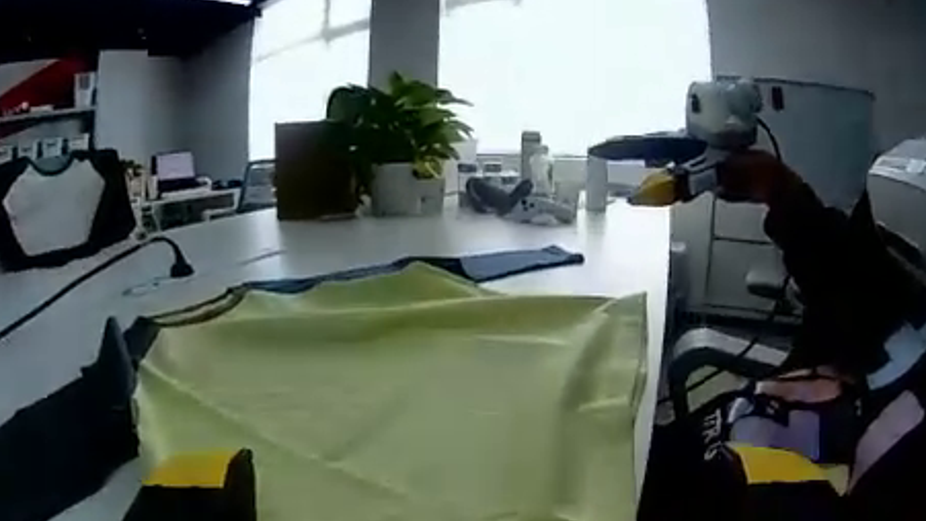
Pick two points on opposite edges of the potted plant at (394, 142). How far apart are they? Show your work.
Actual span ≈ 28.9 cm
Edges: (351, 161), (454, 116)
Span in pixels = √((454 - 351)² + (161 - 116)²) = 112 px
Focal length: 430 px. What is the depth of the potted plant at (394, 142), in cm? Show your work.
Depth = focal length · actual span / span in pixels = 430 · 28.9 / 112 = 111.0 cm
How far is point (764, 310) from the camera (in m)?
2.03
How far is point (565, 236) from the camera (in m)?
0.76
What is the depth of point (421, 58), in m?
2.76
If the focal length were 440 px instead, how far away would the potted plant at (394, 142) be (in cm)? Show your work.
Depth = focal length · actual span / span in pixels = 440 · 28.9 / 112 = 113.5 cm
